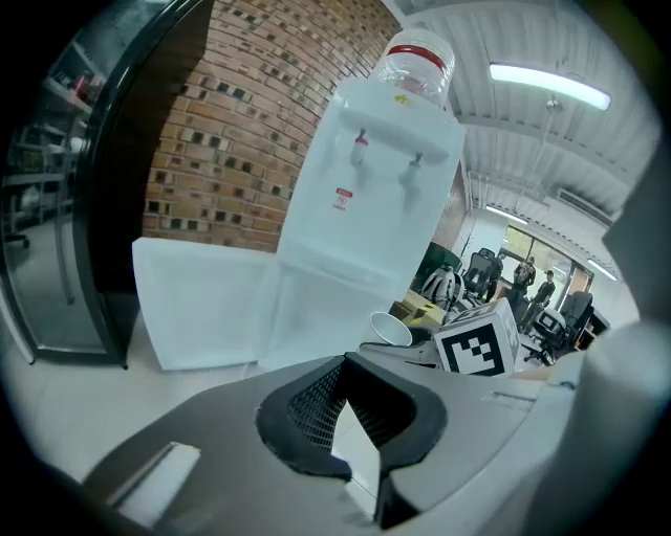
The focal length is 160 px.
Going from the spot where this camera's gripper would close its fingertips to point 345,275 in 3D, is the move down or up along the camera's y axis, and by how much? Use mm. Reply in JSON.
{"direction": "up", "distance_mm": 41}

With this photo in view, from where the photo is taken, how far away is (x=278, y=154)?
0.60 m

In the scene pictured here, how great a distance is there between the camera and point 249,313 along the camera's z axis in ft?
1.15

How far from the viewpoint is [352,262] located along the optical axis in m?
0.30

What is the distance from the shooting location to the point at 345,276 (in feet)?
1.00

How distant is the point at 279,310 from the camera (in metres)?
0.39

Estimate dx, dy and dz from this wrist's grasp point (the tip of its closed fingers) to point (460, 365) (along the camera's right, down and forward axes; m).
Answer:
(0.120, 0.047, 0.014)

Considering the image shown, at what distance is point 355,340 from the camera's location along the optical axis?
40.3 centimetres

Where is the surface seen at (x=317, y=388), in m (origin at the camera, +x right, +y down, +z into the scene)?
(-0.010, 0.059, 0.067)

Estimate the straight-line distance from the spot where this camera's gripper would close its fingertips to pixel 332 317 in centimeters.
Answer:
28.8

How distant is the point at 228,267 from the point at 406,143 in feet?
1.38

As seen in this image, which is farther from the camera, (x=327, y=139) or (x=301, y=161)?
(x=301, y=161)

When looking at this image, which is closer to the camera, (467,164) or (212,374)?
(212,374)

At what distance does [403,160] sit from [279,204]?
638mm

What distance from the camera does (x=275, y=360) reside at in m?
0.42

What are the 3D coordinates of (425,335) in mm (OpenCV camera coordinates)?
(141, 106, 224)

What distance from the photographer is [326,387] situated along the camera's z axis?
2.91 inches

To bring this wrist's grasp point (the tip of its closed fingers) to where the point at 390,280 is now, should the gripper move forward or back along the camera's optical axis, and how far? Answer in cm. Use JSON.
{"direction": "forward", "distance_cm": 19.3}

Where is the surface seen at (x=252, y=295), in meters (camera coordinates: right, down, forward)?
(-0.196, 0.061, 0.336)

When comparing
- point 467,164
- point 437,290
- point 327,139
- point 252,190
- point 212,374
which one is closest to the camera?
point 327,139

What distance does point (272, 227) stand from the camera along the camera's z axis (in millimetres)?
755

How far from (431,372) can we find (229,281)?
356 mm

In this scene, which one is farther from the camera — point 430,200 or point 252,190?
point 252,190

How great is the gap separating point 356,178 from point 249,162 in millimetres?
565

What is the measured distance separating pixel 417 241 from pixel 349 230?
140mm

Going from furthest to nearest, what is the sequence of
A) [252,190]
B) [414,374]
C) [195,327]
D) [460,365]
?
[252,190]
[195,327]
[460,365]
[414,374]

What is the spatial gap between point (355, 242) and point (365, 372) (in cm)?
26.2
